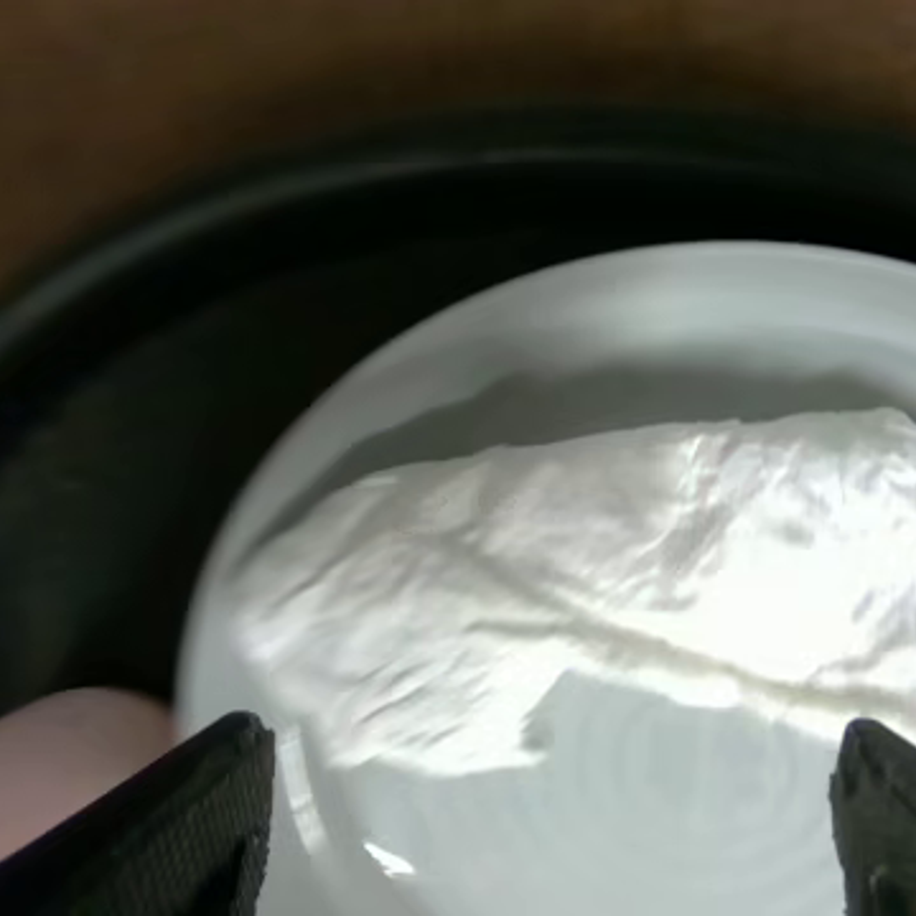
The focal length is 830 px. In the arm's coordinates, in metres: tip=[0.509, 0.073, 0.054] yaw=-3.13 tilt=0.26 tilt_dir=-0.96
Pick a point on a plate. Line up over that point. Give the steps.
Plate: at (810, 802)
Spot straight below the gripper: (584, 618)
Error right in the picture ≈ 0.042 m
Error up in the picture ≈ -0.042 m
Picture right, in the arm's axes = (cos(yaw), sin(yaw)) = (cos(-3.13), sin(-3.13)) = (-1.000, -0.012)
Picture up, in the arm's axes = (-sin(yaw), cos(yaw)) = (0.012, -1.000)
Move = error right * picture right + error up * picture up = 0.042 * (-1.000, -0.012) + (-0.042) * (0.012, -1.000) = (-0.043, 0.041) m
Goal = tip + move = (0.509, 0.073) + (-0.043, 0.041) = (0.466, 0.114) m
Length of the move = sqrt((-0.043)^2 + 0.041^2) = 0.059 m
Lined up before moving (within 0.02 m)? 0.059 >= 0.02, so no
